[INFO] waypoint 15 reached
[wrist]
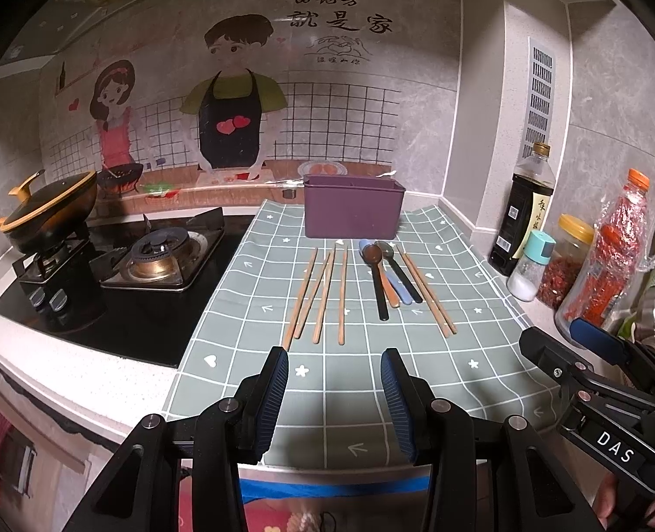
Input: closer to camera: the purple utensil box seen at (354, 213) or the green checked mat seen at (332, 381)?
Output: The green checked mat.
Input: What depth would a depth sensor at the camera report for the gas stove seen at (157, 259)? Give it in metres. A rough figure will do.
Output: Roughly 0.38m.
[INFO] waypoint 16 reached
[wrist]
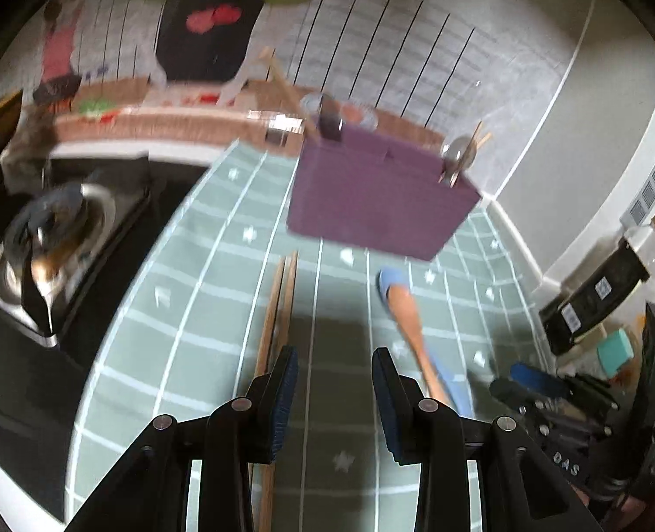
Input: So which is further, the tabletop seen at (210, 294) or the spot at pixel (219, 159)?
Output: The spot at pixel (219, 159).
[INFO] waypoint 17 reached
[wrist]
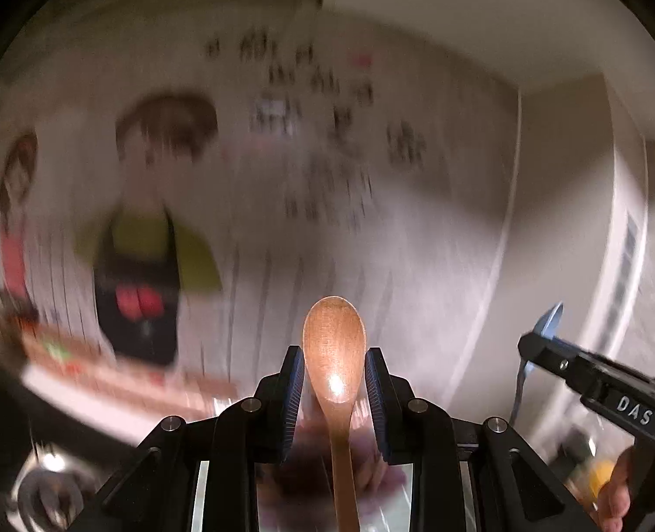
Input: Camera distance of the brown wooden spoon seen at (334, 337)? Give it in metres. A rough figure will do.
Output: Roughly 0.12m.
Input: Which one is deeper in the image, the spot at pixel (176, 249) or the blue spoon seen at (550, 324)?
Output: The spot at pixel (176, 249).
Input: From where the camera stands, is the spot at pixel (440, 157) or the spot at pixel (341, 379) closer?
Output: The spot at pixel (341, 379).
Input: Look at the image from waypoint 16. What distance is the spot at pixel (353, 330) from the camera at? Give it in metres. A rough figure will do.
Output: Roughly 0.22m.
